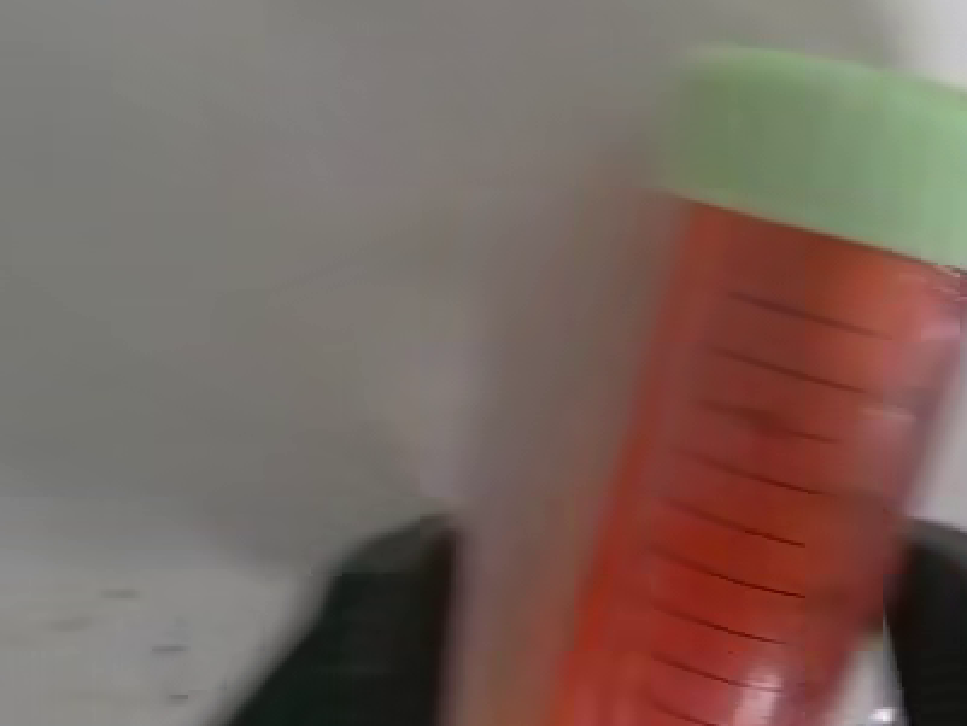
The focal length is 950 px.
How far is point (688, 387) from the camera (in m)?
0.082
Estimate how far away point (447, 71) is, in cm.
8.8
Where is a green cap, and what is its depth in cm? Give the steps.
Location: (924, 170)
Edges: (852, 240), (896, 74)
Apparent size = √((896 - 852)² + (240 - 74)²) = 172 px
Physical size ≈ 1.3 cm
Distance = focal length × physical size / apparent size = 950 × 1.3 / 172 = 7.2 cm
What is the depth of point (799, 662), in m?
0.086
